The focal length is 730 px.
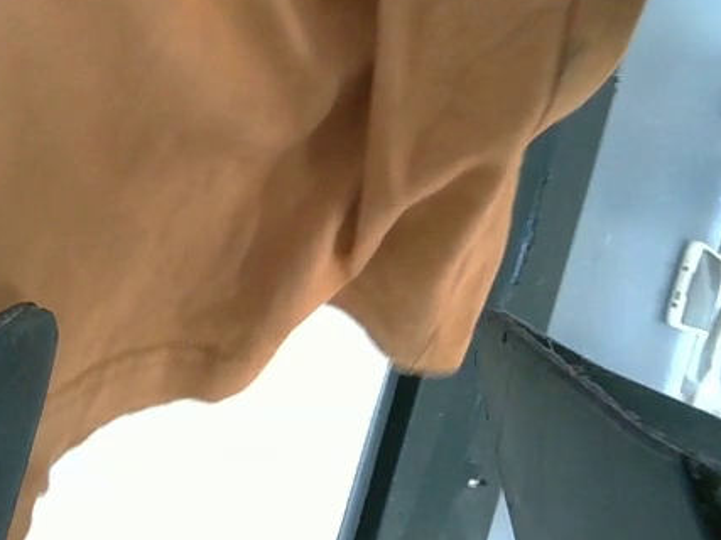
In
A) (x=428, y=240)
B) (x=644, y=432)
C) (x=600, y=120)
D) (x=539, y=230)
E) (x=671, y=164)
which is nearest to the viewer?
(x=644, y=432)

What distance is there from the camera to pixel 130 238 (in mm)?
183

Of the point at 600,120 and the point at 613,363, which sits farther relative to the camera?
the point at 613,363

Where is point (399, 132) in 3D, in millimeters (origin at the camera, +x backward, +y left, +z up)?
(-179, -9, 34)

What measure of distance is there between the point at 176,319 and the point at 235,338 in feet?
0.062

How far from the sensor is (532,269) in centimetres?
41.1

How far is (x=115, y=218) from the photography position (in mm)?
178

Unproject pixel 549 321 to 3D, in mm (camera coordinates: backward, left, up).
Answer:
(-454, -112, -31)

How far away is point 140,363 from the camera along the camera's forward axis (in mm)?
200

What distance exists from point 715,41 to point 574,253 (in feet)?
0.874

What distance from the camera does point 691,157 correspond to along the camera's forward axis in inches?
24.68

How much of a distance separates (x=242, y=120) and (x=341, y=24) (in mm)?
36

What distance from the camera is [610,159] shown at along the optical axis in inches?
18.59

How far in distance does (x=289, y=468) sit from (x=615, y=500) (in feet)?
0.668

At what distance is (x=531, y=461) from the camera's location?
12.1cm

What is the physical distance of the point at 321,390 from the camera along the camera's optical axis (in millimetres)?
284

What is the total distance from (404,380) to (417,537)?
9.7cm

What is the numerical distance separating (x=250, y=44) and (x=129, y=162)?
43mm

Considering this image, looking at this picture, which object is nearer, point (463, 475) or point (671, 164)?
point (463, 475)

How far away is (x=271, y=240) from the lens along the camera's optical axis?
0.206m

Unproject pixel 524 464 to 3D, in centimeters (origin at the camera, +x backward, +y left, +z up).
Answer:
(-12.5, -2.7, -3.2)

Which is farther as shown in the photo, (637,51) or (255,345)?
(637,51)

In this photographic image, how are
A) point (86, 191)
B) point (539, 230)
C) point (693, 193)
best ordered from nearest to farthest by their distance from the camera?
point (86, 191), point (539, 230), point (693, 193)
